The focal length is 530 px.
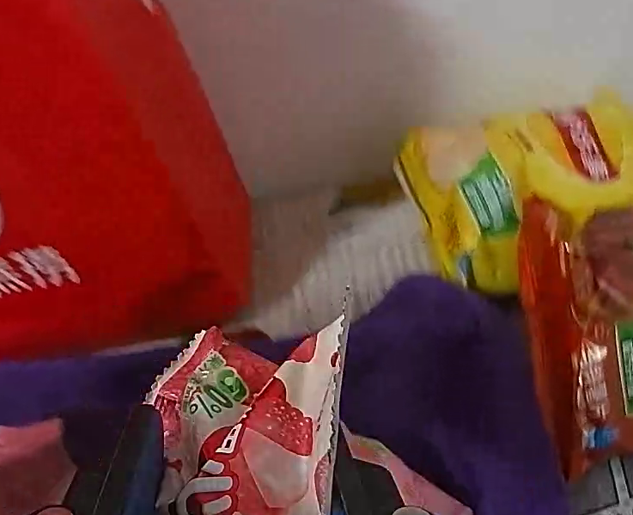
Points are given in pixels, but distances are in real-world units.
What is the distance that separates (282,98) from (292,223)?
0.267 feet

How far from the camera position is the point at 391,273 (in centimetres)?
30.6

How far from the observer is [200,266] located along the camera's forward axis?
252 millimetres

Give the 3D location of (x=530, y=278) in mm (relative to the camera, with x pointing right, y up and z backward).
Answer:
(99, -8, -230)

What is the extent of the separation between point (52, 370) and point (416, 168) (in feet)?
0.76

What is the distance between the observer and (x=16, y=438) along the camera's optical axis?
0.21 metres

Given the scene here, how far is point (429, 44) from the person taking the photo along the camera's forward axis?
0.30 m

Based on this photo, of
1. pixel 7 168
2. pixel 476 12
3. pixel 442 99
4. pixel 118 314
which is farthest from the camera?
pixel 442 99

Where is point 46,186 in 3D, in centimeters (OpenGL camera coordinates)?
(-11.0, 3.1, -19.6)

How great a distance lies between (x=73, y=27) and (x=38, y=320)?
179mm

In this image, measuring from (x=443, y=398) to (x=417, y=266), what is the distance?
0.10 meters

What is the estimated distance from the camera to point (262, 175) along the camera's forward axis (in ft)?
1.17

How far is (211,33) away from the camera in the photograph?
11.10 inches

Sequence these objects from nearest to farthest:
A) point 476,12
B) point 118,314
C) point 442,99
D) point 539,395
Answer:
point 539,395 < point 118,314 < point 476,12 < point 442,99

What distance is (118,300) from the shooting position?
25.8cm

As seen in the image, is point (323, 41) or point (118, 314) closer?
point (118, 314)

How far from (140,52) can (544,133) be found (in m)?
0.21

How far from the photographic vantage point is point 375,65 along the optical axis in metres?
0.31

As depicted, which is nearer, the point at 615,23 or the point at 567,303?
the point at 567,303

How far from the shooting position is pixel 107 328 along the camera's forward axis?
27.5 cm

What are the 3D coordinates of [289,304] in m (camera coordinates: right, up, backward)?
(-0.016, -0.027, -0.307)

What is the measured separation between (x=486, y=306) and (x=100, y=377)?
19.5 cm

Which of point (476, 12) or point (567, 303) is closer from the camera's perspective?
point (567, 303)
